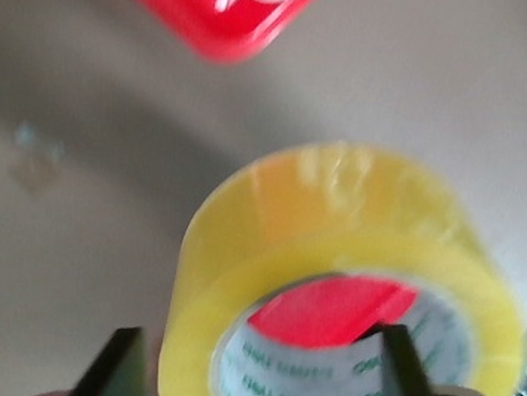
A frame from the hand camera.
Query: What's the offset between my fingertips and the tape seen at x=326, y=215, per axis of my own frame?
Result: Right: 18 mm / up: 39 mm / forward: 2 mm
